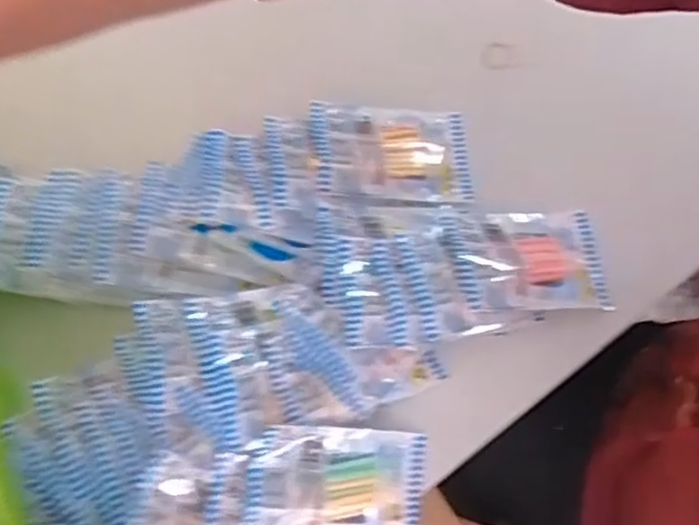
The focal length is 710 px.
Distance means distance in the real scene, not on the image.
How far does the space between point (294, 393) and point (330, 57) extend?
0.985ft

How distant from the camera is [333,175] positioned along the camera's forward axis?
0.429 meters

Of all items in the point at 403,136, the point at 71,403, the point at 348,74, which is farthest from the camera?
the point at 348,74

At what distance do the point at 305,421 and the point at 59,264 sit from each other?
0.172m

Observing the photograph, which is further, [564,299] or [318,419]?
[564,299]

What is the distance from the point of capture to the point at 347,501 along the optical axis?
394mm

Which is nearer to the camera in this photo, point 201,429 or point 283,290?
point 201,429

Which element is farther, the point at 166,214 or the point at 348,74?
the point at 348,74

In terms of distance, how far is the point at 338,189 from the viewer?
0.429m

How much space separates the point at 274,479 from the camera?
37.8cm

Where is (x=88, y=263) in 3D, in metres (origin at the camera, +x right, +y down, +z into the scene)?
(-0.154, 0.001, 0.413)

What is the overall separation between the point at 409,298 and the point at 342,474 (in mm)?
106

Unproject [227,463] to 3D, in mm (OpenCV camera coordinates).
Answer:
(-65, 106, 372)

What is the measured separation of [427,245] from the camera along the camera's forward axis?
41.9 centimetres

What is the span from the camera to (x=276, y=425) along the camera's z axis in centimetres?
38.2

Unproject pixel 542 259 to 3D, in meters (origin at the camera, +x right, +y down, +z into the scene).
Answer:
(0.119, -0.002, 0.438)

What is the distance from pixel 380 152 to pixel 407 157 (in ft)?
0.070

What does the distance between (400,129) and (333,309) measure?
13.7cm

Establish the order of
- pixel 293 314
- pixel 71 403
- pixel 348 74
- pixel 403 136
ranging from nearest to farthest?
1. pixel 71 403
2. pixel 293 314
3. pixel 403 136
4. pixel 348 74

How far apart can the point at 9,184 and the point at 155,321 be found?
0.136m

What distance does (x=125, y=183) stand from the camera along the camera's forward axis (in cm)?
42.5

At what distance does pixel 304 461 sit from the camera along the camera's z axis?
0.387 m

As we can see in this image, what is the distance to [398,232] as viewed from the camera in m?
0.429
